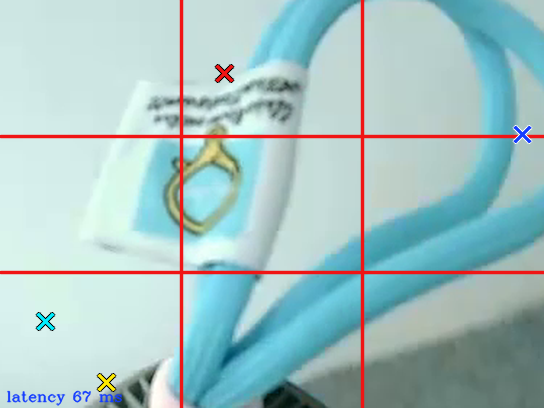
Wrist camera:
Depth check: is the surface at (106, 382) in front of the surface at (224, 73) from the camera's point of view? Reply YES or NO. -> NO.
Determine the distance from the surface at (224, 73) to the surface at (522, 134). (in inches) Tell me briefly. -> Looks like 7.5 in.
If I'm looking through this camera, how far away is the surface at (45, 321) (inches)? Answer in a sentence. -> The camera is 20.5 in from the surface at (45, 321).
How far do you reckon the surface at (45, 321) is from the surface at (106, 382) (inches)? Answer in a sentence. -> It comes to 3.3 in.
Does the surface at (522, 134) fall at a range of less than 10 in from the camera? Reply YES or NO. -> NO.
